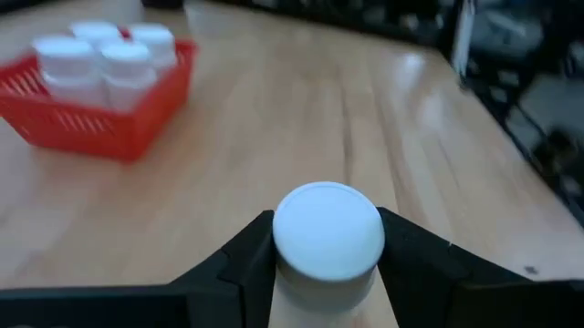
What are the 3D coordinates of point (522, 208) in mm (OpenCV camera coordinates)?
(222, 40, 285)

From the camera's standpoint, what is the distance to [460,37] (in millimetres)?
601

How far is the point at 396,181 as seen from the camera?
0.281m

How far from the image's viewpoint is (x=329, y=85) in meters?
0.416

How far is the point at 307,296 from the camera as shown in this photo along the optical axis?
0.290 feet

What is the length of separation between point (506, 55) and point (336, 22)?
39.3 centimetres

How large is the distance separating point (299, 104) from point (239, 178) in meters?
0.149

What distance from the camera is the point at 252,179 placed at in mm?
249

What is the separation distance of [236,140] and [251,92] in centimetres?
10.0

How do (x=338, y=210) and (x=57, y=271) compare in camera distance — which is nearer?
(x=338, y=210)

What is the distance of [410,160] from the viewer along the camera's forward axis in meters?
0.310

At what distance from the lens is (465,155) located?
337 mm

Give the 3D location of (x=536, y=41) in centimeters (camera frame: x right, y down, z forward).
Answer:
(53.0, -27.7, 64.2)

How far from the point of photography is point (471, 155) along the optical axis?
0.339 m

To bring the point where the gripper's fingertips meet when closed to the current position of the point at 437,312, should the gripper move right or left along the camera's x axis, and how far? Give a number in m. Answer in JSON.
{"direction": "right", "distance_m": 0.021}

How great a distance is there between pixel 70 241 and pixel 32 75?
0.153m

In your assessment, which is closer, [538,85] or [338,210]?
[338,210]

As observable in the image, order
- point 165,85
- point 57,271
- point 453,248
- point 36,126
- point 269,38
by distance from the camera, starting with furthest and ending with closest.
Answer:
point 269,38, point 165,85, point 36,126, point 57,271, point 453,248

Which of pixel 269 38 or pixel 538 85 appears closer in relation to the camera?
pixel 269 38

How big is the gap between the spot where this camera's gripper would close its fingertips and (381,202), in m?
0.161

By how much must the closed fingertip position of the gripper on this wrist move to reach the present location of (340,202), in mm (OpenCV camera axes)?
(5, -7, -12)

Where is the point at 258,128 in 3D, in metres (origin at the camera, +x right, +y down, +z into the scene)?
(-0.037, -0.041, 0.306)

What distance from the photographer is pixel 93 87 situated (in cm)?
23.1

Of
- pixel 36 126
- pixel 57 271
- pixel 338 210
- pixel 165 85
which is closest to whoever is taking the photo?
pixel 338 210

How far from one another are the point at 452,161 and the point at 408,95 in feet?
0.509

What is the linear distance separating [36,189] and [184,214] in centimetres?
10.4

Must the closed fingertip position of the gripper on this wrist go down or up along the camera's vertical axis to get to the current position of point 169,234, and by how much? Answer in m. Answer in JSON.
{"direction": "down", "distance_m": 0.026}
